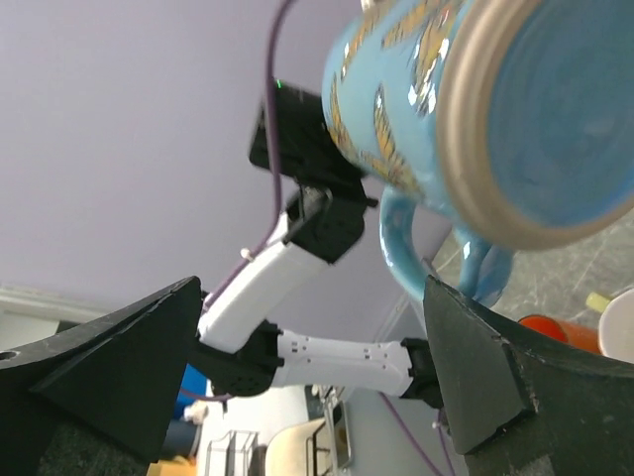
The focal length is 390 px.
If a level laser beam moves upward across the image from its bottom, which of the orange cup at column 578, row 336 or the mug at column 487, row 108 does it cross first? The orange cup
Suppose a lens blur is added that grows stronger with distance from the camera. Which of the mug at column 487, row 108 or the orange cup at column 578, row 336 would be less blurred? The mug
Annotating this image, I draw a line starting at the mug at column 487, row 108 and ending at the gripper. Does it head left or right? Left
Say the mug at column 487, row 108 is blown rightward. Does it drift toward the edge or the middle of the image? The edge
